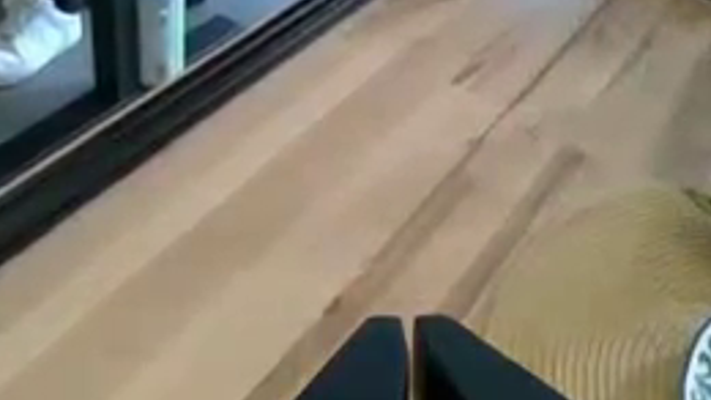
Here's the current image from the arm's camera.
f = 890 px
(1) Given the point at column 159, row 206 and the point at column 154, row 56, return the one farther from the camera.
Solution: point at column 154, row 56
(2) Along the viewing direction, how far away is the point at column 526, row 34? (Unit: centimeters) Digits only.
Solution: 63.6
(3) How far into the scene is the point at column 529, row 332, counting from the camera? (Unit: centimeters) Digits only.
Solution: 41.8
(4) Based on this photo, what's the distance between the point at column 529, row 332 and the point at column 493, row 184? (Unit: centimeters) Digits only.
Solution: 11.1
